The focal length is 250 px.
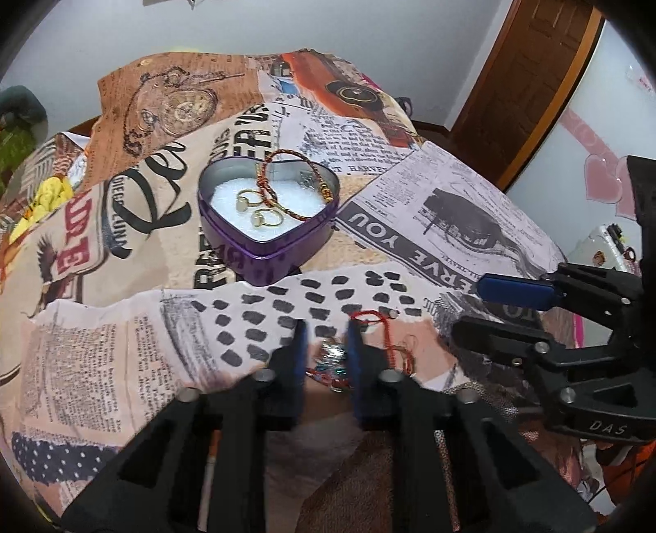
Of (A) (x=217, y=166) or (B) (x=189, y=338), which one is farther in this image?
(A) (x=217, y=166)

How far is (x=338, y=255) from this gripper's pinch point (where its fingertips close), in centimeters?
5.8

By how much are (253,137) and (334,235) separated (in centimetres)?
14.9

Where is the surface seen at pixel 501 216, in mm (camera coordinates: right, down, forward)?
(217, -60, 258)

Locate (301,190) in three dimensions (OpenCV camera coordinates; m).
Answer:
(-0.020, -0.054, 0.181)

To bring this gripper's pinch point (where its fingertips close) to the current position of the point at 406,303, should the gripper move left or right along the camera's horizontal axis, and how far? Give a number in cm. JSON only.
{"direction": "right", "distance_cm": 4.7}

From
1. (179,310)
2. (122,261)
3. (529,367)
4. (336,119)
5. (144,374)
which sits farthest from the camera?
(336,119)

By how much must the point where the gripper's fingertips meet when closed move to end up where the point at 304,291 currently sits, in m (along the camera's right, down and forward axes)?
(-0.014, -0.019, 0.014)

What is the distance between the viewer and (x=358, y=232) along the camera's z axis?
194 millimetres

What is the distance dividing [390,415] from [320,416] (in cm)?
4.4

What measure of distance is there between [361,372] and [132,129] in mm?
549

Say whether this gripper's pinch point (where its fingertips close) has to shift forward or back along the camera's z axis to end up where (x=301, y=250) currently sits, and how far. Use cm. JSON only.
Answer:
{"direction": "forward", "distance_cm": 1.9}

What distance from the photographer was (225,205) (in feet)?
0.496

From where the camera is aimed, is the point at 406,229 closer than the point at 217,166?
No

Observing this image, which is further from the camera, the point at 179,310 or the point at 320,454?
the point at 179,310

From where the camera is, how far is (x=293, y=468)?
3.14 inches

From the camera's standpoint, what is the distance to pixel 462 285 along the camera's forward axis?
0.166 meters

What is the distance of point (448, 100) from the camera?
163.5 centimetres

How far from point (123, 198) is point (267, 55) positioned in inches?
28.53

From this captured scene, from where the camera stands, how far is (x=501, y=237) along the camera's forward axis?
0.691 feet

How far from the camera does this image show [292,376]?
7.8 centimetres

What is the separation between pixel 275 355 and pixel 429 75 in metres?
2.068

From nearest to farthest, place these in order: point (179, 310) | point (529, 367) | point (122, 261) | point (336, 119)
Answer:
point (529, 367) < point (179, 310) < point (122, 261) < point (336, 119)

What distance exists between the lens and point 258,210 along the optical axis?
153mm

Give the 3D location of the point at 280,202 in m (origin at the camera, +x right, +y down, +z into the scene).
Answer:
(-0.033, -0.042, 0.165)

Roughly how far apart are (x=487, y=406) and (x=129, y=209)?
0.897 feet

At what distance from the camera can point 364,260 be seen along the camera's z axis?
17.1cm
